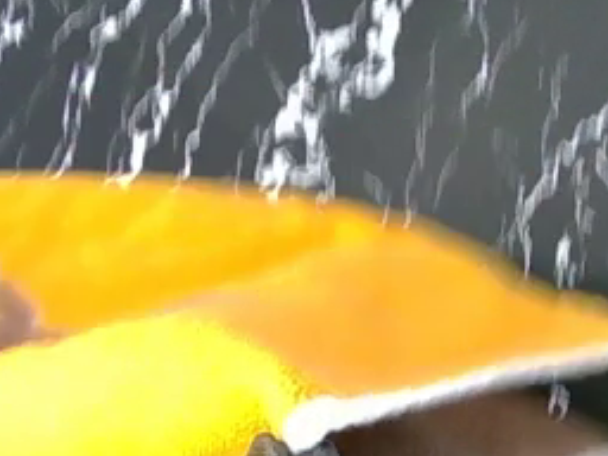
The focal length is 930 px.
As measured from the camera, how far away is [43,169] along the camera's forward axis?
0.592 meters

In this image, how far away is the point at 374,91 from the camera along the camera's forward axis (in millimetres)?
514

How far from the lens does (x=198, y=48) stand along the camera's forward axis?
57.9 cm

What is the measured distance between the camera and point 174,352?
16.7 cm

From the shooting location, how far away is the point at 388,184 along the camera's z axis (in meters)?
0.487

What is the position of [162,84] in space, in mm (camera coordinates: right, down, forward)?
(-86, -86, 579)

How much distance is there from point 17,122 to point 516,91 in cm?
32.5

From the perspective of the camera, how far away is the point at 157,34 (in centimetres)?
59.8

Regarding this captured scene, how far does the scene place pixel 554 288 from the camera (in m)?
0.429

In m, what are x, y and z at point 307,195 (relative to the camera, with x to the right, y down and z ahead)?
(0.002, -0.016, 0.503)

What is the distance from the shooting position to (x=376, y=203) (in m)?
0.485

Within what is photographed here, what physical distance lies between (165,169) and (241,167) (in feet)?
0.165

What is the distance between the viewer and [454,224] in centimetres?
46.3

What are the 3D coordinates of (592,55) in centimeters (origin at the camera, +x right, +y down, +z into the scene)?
(14.2, -8.4, 47.0)
